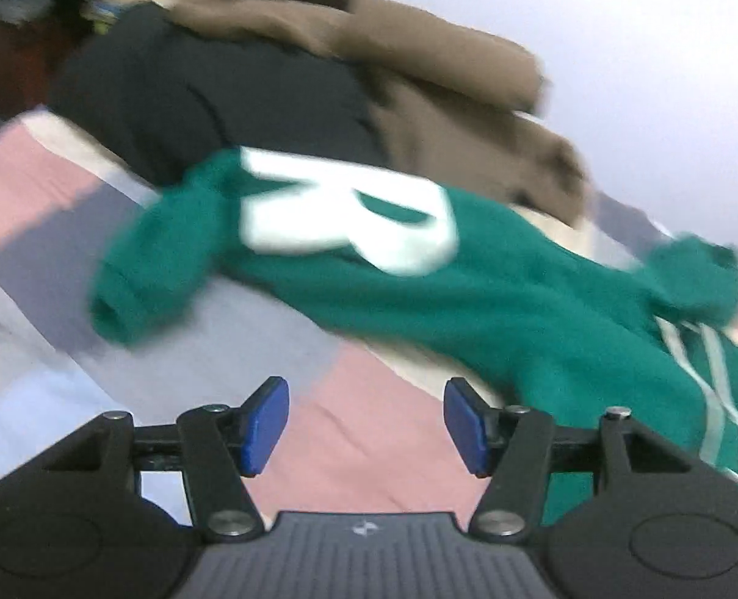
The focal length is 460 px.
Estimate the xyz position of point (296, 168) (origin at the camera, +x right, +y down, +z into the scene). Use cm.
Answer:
(-6.5, -11.9, 40.1)

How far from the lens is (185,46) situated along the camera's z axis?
0.47 m

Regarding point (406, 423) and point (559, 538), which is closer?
point (559, 538)

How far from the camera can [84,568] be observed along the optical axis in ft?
0.15

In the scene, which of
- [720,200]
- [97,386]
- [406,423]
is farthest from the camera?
[720,200]

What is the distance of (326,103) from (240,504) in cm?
46.9

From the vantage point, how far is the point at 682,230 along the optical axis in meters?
1.53

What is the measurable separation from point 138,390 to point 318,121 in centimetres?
32.1

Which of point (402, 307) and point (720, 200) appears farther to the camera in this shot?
point (720, 200)

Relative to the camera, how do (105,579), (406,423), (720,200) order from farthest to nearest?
(720,200) → (406,423) → (105,579)

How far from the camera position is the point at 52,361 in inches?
12.66

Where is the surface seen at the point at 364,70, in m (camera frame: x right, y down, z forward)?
(-0.005, -0.268, 0.491)

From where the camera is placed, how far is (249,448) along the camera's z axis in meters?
0.10

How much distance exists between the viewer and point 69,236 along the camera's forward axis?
0.40 metres

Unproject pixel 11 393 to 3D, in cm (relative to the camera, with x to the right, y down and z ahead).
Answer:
(-29.9, 8.3, 29.3)

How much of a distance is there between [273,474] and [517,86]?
1.604ft

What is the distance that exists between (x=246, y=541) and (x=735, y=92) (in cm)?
186.4

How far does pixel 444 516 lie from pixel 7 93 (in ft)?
6.84

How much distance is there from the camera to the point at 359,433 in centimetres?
37.8

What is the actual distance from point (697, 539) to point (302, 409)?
1.144ft

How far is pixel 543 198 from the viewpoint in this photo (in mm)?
689

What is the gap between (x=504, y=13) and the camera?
136.6 cm

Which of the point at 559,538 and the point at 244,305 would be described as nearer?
the point at 559,538
